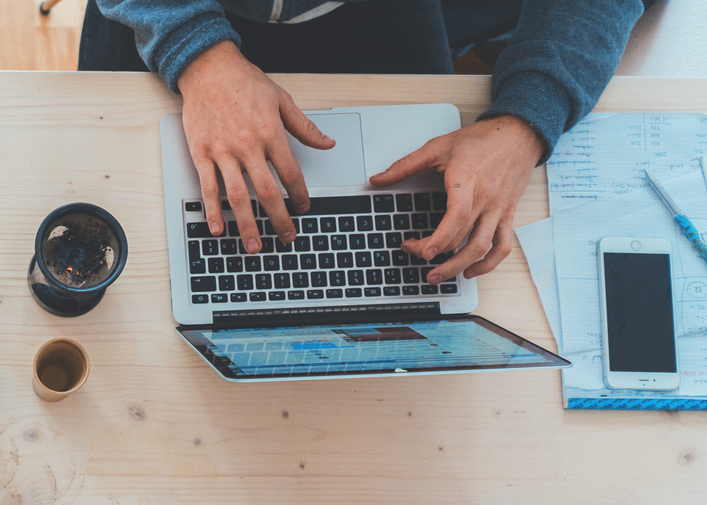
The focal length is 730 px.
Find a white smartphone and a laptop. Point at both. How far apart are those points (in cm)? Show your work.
White smartphone: at (638, 313), depth ≈ 74.1 cm
Laptop: at (333, 265), depth ≈ 70.6 cm
Difference across the image ≈ 31.3 cm
Depth difference = 74.1 − 70.6 = 3.5 cm
Distance = √(difference across the image² + depth difference²) = √(31.3² + 3.5²) = 31.5 cm
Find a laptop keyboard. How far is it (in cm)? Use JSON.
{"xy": [319, 252], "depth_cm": 70.6}
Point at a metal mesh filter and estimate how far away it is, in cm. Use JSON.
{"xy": [80, 250], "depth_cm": 65.0}
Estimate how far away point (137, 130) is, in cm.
72.0
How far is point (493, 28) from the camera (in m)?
0.910
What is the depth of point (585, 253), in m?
0.758
